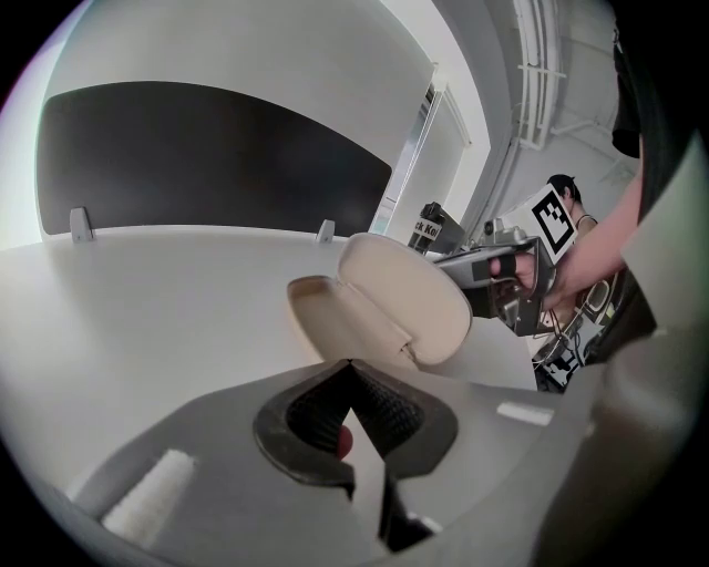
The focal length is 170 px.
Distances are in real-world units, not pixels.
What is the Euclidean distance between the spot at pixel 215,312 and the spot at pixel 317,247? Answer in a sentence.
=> From the spot at pixel 215,312 to the spot at pixel 317,247 it is 27.2 cm.
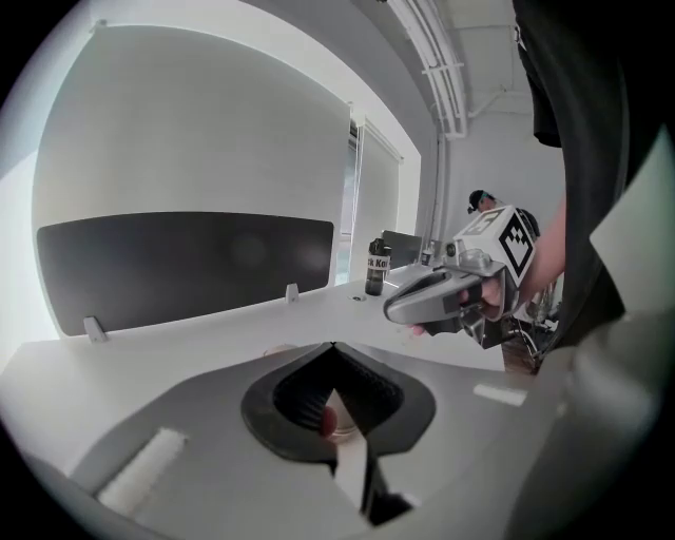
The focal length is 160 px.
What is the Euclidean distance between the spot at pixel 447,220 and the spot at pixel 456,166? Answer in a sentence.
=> From the spot at pixel 447,220 to the spot at pixel 456,166 it is 97.1 cm.
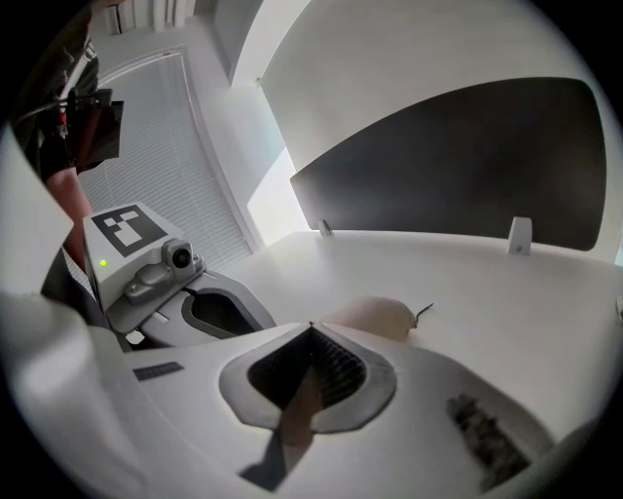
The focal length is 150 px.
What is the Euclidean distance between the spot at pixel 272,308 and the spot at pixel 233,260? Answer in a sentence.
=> From the spot at pixel 272,308 to the spot at pixel 233,260 it is 56.6 cm.
